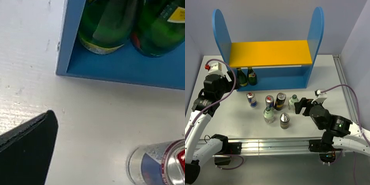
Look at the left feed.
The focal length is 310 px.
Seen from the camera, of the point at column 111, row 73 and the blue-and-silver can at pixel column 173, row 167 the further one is the point at column 111, row 73.
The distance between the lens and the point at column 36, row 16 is 410 mm.
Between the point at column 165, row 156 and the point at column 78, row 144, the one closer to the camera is the point at column 165, row 156.
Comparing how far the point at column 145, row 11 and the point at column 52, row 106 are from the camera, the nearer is the point at column 145, row 11.
